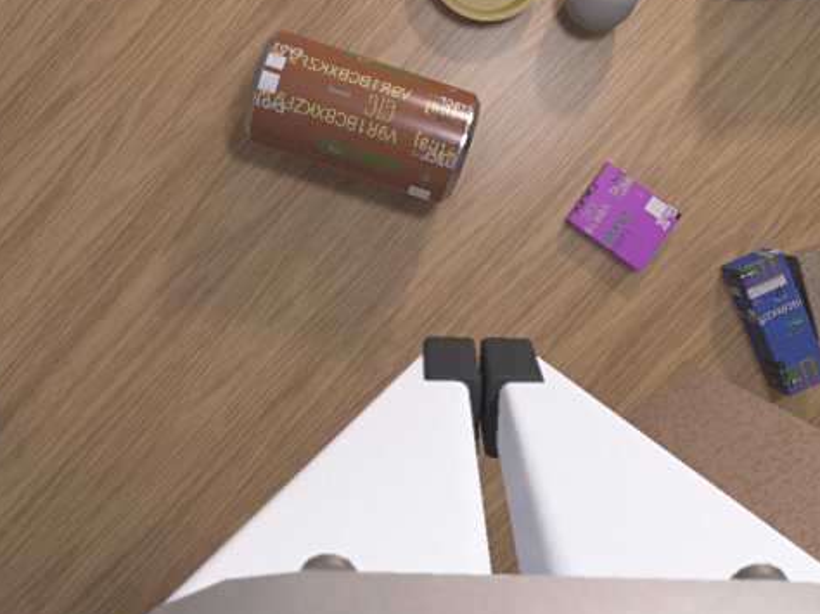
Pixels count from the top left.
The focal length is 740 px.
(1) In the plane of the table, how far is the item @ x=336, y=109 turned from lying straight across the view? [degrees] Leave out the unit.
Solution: 18
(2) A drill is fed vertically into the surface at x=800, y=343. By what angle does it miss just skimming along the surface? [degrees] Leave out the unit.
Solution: 90
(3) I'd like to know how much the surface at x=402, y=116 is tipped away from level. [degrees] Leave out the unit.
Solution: 8
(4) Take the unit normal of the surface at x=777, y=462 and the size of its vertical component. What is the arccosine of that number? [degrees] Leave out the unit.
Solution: 90
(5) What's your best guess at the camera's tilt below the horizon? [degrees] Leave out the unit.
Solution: 82
